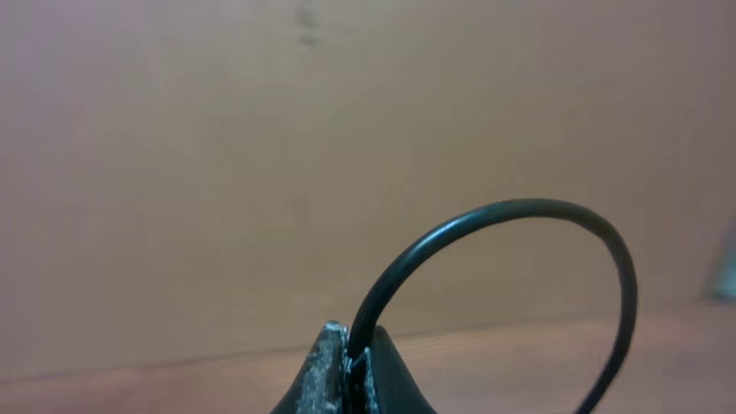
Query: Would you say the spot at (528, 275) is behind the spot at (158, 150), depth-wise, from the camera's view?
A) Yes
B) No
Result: A
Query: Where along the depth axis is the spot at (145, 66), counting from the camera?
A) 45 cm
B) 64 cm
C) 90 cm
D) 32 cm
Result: A
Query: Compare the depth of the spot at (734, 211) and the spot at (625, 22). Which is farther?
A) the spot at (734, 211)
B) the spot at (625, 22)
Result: A
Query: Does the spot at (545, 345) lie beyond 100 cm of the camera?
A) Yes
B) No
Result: B
